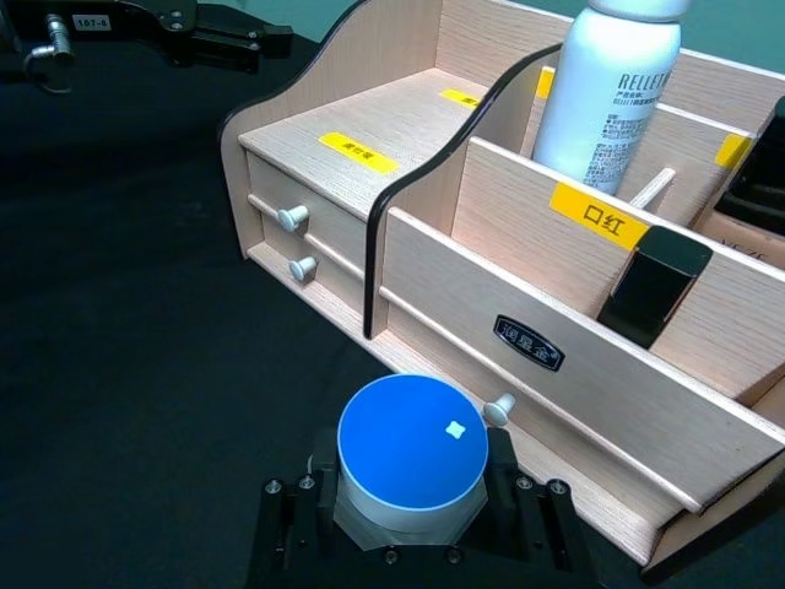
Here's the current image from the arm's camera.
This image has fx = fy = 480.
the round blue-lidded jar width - 4.6 centimetres.
